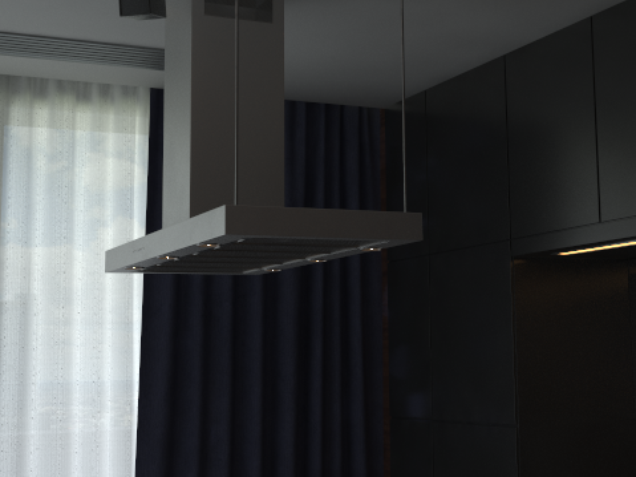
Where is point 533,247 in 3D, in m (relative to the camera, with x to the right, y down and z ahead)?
(0.68, 0.03, 3.68)

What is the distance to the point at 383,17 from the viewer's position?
3.47m

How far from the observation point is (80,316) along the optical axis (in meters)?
4.35

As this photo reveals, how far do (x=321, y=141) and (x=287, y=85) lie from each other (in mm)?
358

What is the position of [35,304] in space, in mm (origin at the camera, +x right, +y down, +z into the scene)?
(-984, 229, 4297)

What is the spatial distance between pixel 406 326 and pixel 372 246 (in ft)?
6.07

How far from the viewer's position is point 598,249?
140 inches

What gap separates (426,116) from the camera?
438cm

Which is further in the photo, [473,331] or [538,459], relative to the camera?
[473,331]

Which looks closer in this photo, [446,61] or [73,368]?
[446,61]

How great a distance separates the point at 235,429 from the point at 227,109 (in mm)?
1779

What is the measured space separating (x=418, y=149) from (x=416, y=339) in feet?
2.35

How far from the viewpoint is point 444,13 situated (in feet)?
11.2

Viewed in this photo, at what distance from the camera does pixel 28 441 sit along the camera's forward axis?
4.24m

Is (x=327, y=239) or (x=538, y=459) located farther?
(x=538, y=459)

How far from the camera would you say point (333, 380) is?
4588mm

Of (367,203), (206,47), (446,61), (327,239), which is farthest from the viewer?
(367,203)

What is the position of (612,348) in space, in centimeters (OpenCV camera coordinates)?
(100, 38, 392)

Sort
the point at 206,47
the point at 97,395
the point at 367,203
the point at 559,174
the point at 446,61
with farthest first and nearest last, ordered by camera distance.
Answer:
the point at 367,203
the point at 97,395
the point at 446,61
the point at 559,174
the point at 206,47

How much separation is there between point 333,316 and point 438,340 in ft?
1.74

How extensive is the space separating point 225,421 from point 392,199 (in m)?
1.06

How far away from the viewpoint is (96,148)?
4377mm

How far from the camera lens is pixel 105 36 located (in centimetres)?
371
